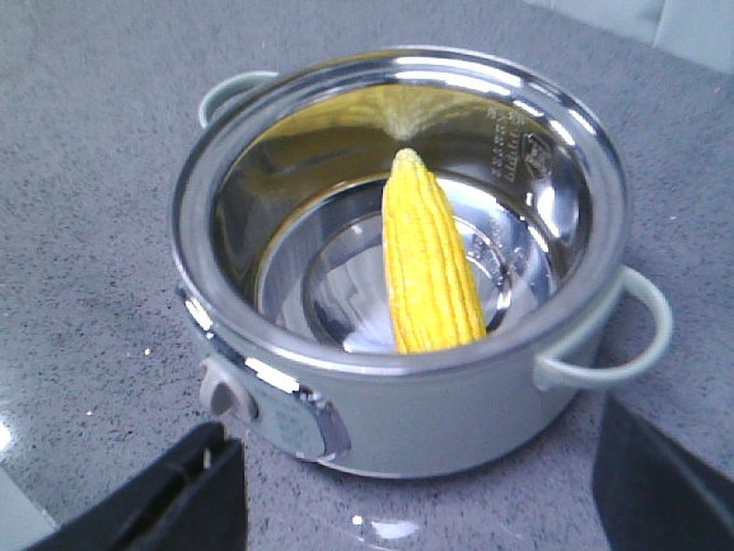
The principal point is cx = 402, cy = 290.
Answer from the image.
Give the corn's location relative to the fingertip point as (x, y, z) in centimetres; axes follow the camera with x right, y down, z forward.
[1.5, -2.1, 20.9]
